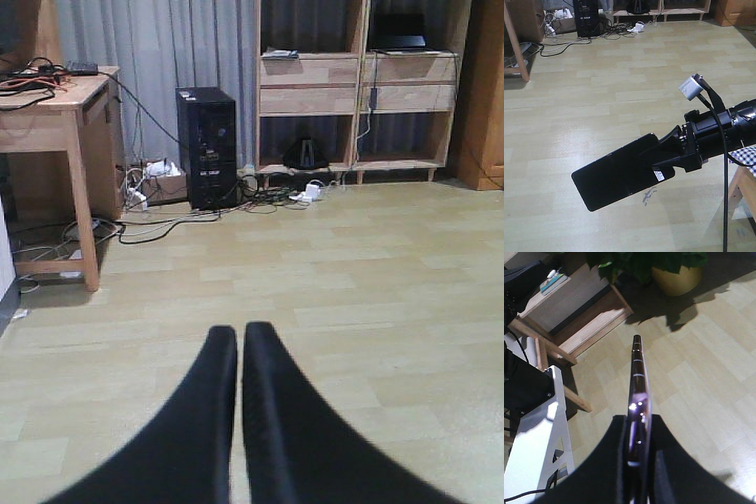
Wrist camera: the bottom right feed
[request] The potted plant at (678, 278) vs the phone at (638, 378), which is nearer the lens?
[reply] phone
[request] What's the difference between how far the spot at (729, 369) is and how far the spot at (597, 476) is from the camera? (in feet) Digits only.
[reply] 3.8
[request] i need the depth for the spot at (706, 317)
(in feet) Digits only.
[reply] 4.8
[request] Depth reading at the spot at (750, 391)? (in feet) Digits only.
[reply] 3.7
